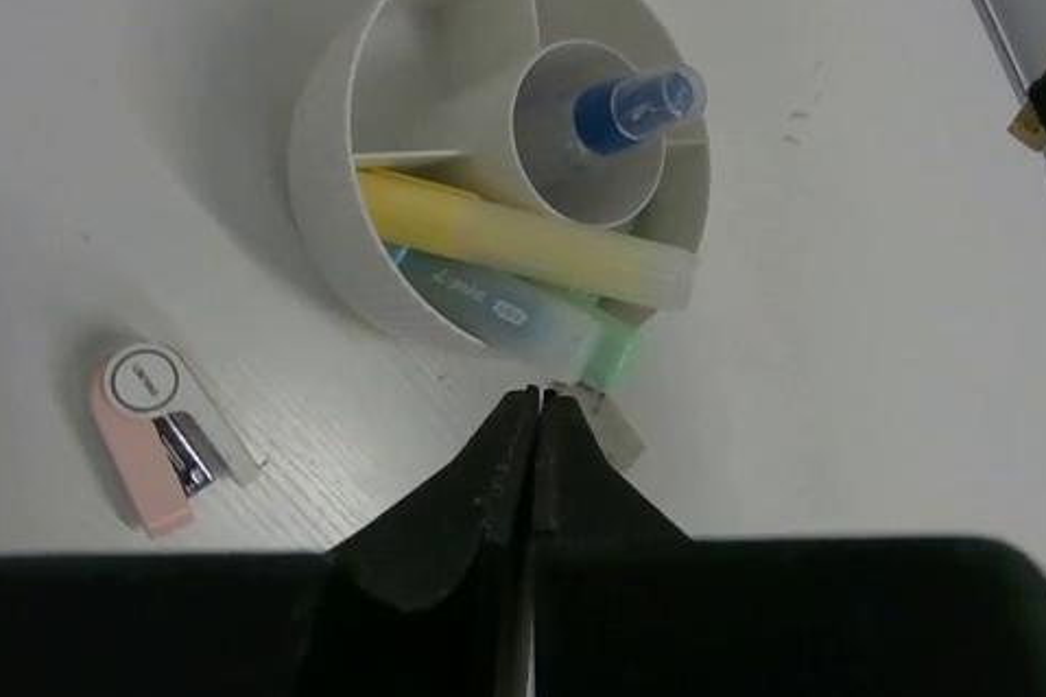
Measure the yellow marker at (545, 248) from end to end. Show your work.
Real size ~ 10.5 cm
Opposite edges: (365, 199), (691, 288)
Size in the image = sqrt((691 - 365)**2 + (288 - 199)**2) = 338 px
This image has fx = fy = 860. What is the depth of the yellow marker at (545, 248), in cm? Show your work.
Depth = focal length * real size / size in the image = 860 * 10.5 / 338 = 26.7 cm
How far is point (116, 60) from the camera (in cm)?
30.4
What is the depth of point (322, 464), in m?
0.34
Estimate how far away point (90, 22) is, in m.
0.30
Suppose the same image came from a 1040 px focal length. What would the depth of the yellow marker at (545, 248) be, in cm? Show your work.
Depth = focal length * real size / size in the image = 1040 * 10.5 / 338 = 32.3 cm
